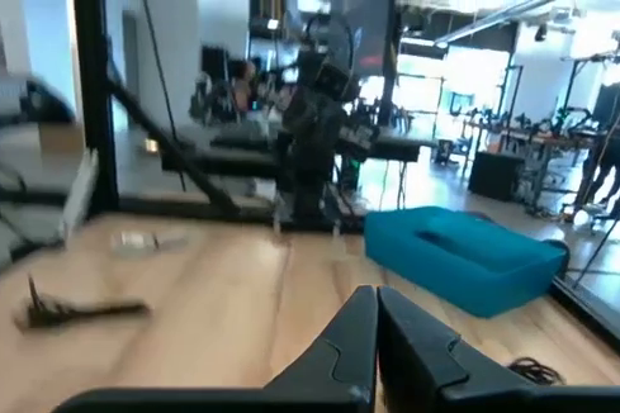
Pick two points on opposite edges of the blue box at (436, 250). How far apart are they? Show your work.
Real size ~ 27.3 cm
Endpoints: (365, 223), (544, 292)
Apparent size = sqrt((544 - 365)**2 + (292 - 223)**2) = 192 px
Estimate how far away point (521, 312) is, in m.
0.533
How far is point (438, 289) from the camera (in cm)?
54.6
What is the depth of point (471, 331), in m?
0.476
